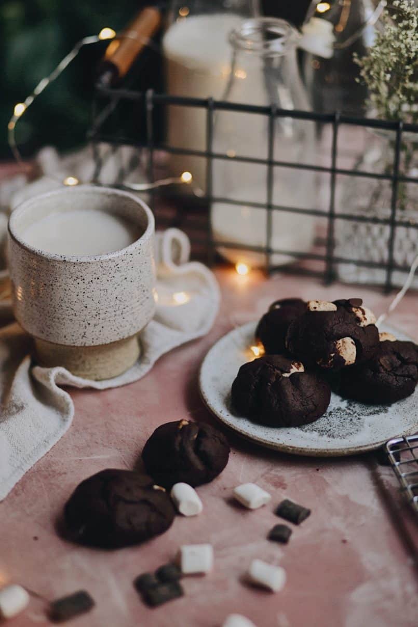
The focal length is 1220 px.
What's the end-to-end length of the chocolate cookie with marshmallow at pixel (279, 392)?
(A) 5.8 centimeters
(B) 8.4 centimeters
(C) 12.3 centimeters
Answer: A
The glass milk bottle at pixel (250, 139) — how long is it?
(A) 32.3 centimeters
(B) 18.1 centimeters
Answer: B
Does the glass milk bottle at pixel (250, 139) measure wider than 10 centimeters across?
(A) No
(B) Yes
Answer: A
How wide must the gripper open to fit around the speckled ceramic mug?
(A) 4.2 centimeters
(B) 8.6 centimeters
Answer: B
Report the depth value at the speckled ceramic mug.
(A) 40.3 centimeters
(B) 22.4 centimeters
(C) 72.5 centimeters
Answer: C
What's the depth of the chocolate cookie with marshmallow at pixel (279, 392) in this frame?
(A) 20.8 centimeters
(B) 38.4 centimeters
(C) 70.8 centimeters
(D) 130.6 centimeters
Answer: C
